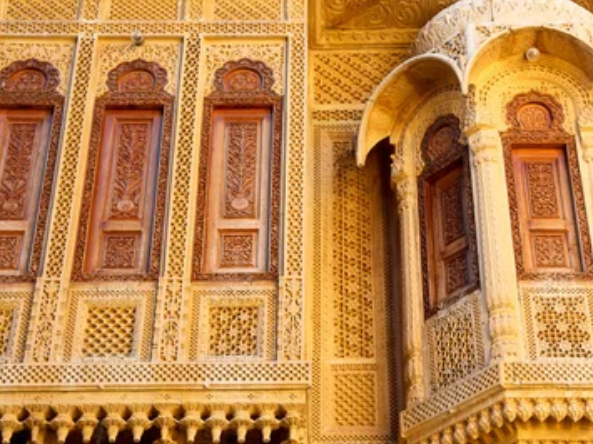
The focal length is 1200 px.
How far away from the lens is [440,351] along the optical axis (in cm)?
692

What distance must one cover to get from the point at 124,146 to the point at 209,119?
0.55m

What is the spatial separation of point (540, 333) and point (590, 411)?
1.84 feet

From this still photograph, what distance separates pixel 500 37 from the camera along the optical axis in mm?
7555

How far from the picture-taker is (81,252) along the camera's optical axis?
690cm

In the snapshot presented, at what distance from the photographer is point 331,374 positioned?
7341 millimetres

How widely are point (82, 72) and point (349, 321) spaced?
2.32 m

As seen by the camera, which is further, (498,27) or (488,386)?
(498,27)

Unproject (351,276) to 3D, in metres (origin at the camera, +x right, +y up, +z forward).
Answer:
(0.36, -0.35, 7.77)

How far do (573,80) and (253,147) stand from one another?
2.10m

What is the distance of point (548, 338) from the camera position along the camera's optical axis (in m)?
6.59

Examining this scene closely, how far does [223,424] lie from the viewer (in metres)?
6.19

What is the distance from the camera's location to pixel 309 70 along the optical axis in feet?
28.6

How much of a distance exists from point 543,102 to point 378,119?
3.63 ft

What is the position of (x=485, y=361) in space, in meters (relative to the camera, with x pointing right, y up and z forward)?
(1.03, -0.76, 6.57)

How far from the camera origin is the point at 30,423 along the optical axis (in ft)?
20.4

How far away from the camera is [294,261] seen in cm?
678

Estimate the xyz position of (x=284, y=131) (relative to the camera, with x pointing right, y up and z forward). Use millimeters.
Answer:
(-71, 556, 7354)

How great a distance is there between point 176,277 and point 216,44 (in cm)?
185

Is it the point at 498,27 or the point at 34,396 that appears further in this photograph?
the point at 498,27

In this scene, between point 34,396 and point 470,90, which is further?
point 470,90
